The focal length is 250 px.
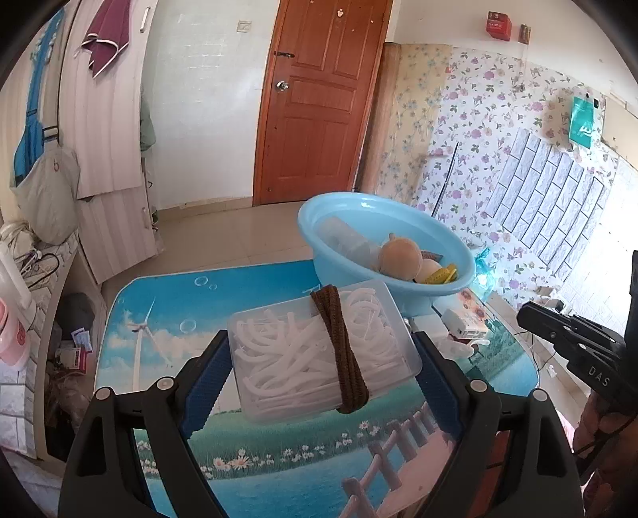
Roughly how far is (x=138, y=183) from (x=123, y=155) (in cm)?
11.6

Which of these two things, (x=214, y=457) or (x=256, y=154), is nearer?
(x=214, y=457)

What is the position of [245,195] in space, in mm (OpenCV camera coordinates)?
(-532, -511, 1646)

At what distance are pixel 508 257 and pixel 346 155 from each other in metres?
1.429

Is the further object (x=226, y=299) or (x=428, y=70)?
(x=428, y=70)

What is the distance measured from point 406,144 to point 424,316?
5.538ft

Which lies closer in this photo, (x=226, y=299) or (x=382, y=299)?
(x=382, y=299)

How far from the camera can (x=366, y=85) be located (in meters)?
1.491

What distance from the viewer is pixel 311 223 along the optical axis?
0.313 metres

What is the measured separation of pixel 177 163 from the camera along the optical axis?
1.236 metres

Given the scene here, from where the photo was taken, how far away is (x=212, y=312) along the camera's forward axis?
0.274 m

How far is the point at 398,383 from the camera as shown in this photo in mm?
90

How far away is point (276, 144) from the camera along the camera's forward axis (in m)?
1.511

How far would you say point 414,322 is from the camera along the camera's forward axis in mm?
278

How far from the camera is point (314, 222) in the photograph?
0.336 m

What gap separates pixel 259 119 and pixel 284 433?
1.634 meters

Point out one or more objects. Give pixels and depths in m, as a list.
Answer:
- blue basin (359, 207): 0.410 m
- door (319, 100): 1.434 m
- table (160, 319): 0.248 m

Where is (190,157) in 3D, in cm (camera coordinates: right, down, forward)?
(-80.8, -67.8, 126.2)
